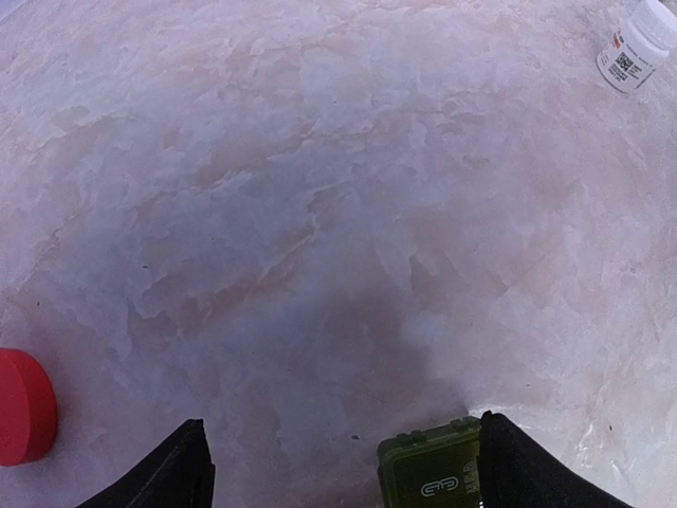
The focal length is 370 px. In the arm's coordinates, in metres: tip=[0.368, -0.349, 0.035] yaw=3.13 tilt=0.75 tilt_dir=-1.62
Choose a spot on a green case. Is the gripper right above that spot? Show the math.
Green case: at (427, 478)
Spot straight below the gripper: (342, 424)
Gap right in the picture: about 0.023 m
Gap up in the picture: about -0.015 m
Picture right, in the arm's axes = (cos(yaw), sin(yaw)) = (cos(3.13), sin(3.13)) = (-1.000, 0.012)
Picture up, in the arm's axes = (-sin(yaw), cos(yaw)) = (-0.012, -1.000)
Move = gap right * picture right + gap up * picture up = 0.023 * (-1.000, 0.012) + (-0.015) * (-0.012, -1.000) = (-0.023, 0.015) m
Goal = tip + move = (0.368, -0.349) + (-0.023, 0.015) = (0.345, -0.334) m
Distance to move = sqrt((-0.023)^2 + 0.015^2) = 0.027 m
Lined up (within 0.02 m)? 0.027 >= 0.02, so no
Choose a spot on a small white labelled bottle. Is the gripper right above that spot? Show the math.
Small white labelled bottle: at (633, 47)
Spot straight below the gripper: (342, 424)
Gap right in the picture: about 0.163 m
Gap up in the picture: about 0.166 m
Picture right, in the arm's axes = (cos(yaw), sin(yaw)) = (cos(3.13), sin(3.13)) = (-1.000, 0.012)
Picture up, in the arm's axes = (-sin(yaw), cos(yaw)) = (-0.012, -1.000)
Move = gap right * picture right + gap up * picture up = 0.163 * (-1.000, 0.012) + 0.166 * (-0.012, -1.000) = (-0.165, -0.164) m
Goal = tip + move = (0.368, -0.349) + (-0.165, -0.164) = (0.203, -0.513) m
Distance to move = sqrt((-0.165)^2 + (-0.164)^2) = 0.233 m
Lined up (within 0.02 m)? 0.233 >= 0.02, so no
